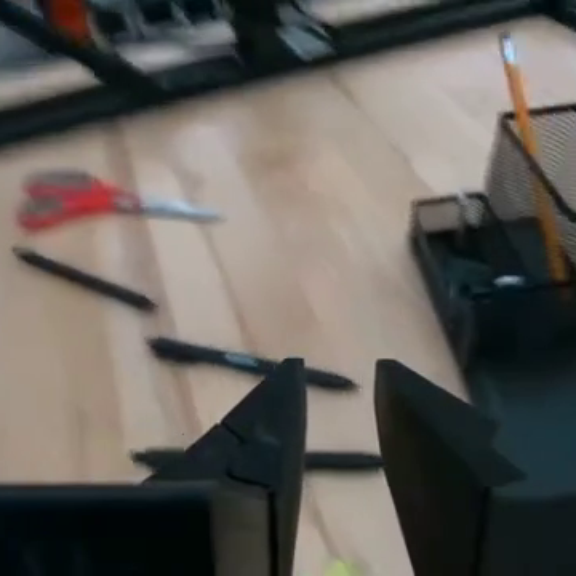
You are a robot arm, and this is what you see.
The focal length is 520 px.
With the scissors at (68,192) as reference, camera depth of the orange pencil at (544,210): closer.
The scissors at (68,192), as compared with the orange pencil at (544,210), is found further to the left in the image.
